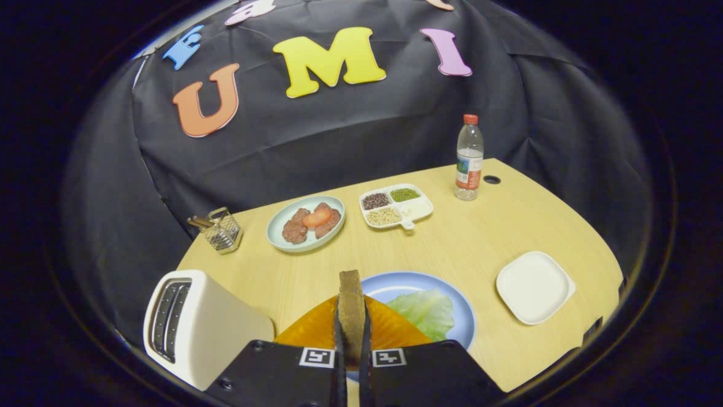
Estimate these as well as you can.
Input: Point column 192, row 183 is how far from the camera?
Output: 0.589 metres
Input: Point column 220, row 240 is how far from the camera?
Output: 0.402 metres
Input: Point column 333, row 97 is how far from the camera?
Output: 0.590 metres
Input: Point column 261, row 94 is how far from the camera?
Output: 0.527 metres
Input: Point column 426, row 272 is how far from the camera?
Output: 0.300 metres
